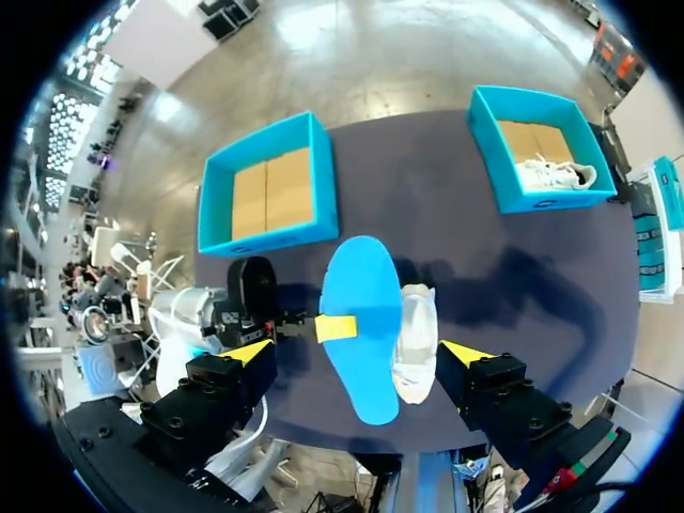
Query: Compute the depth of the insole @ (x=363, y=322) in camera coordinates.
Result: 22.7 cm
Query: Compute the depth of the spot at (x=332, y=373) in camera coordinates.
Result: 54.0 cm
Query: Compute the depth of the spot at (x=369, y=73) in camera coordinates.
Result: 141.6 cm
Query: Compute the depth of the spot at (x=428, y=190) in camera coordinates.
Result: 51.2 cm
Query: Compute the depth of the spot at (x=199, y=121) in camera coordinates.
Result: 192.8 cm
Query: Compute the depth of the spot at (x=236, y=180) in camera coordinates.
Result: 64.3 cm
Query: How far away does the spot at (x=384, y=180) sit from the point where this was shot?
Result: 53.9 cm
